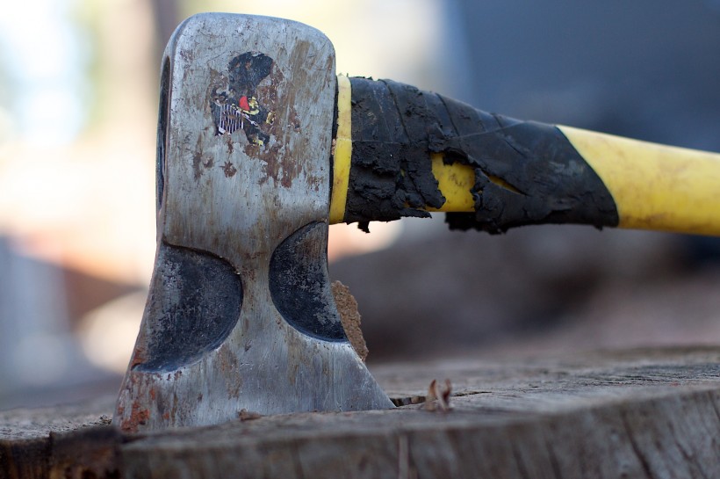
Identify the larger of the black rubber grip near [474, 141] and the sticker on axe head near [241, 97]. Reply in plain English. The black rubber grip comes out bigger.
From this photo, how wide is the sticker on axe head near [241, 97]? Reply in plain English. I'd say 2.1 cm.
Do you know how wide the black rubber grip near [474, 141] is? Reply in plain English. 5.1 cm, roughly.
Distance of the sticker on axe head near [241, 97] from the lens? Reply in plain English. Close to 49.1 cm.
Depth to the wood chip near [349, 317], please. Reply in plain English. Roughly 53.0 cm from the viewpoint.
